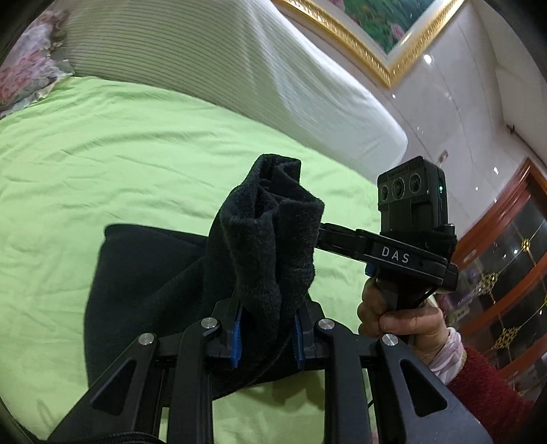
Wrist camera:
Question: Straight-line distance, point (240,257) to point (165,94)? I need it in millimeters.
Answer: 477 mm.

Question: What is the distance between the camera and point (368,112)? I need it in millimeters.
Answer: 643 mm.

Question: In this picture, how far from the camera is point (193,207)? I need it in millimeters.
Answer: 280 mm.

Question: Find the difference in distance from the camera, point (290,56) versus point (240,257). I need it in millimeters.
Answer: 346 mm.

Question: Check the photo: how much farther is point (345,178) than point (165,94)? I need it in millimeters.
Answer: 305 mm.

